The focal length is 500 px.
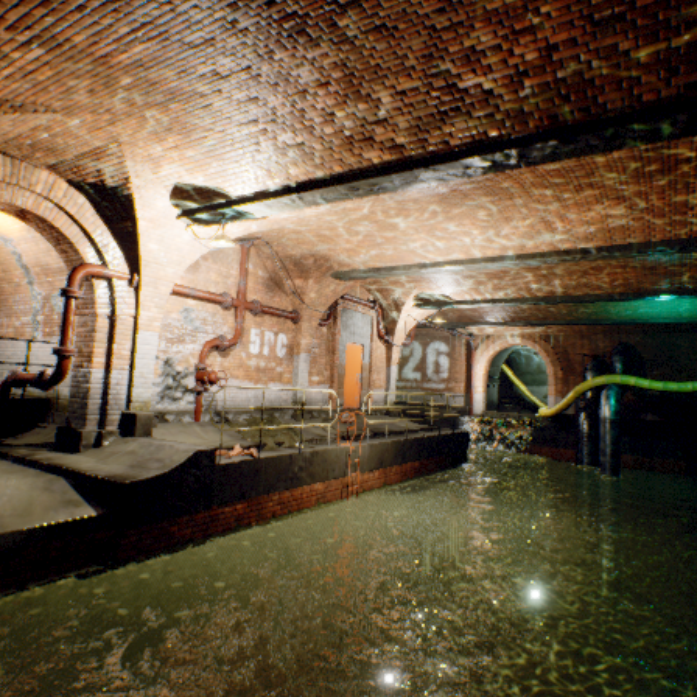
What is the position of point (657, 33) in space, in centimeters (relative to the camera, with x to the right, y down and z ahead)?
(270, -276, 432)

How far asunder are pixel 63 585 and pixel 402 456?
9307mm

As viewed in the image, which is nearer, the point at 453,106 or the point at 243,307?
the point at 453,106

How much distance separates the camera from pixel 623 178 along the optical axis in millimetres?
7501

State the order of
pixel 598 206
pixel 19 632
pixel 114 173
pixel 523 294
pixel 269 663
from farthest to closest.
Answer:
1. pixel 523 294
2. pixel 269 663
3. pixel 598 206
4. pixel 114 173
5. pixel 19 632

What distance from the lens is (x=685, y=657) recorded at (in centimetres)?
1361

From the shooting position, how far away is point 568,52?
4628 millimetres

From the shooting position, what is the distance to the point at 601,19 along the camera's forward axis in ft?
14.0

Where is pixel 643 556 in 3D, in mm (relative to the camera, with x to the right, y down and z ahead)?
(11323, 7959, 19504)

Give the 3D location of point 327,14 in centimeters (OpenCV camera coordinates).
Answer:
(-19, -304, 445)

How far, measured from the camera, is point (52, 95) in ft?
19.5

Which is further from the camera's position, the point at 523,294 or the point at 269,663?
the point at 523,294

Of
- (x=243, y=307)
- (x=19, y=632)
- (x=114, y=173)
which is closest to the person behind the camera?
(x=19, y=632)

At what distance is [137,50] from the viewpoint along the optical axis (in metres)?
5.03

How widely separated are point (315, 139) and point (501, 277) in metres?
9.21

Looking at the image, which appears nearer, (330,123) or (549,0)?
(549,0)

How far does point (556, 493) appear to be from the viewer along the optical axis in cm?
2152

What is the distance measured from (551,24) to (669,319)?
16.3 metres

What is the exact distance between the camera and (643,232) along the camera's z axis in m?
9.13

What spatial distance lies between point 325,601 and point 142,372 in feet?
21.1

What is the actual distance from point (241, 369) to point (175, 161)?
18.7ft

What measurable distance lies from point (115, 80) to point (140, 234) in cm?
360

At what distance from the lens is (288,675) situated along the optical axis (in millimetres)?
9851
